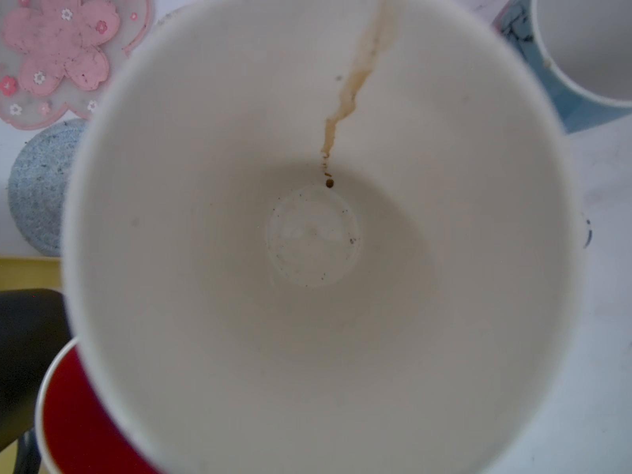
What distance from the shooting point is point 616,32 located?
0.146 meters

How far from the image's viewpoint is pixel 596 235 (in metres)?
0.234

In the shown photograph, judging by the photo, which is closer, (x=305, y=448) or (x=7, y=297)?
(x=305, y=448)

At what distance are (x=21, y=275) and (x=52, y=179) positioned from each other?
7.6 centimetres

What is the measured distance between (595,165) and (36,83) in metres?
0.485

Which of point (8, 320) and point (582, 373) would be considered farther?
point (582, 373)

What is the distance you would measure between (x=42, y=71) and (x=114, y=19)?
73mm

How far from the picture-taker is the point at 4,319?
0.133m

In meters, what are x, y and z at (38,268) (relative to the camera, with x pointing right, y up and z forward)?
(-0.222, -0.023, 0.206)

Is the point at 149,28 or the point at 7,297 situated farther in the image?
the point at 149,28

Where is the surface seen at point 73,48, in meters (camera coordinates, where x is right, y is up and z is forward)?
(-0.208, 0.151, 0.212)

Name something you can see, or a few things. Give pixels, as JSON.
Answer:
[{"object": "light blue mug", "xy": [307, 246]}]

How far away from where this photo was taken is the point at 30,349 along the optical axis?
0.138 meters

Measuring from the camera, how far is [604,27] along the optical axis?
149 mm

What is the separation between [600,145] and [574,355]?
169 mm

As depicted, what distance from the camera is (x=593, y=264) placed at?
233 millimetres

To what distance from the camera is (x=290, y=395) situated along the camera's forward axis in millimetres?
78

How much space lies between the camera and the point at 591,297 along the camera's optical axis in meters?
0.233
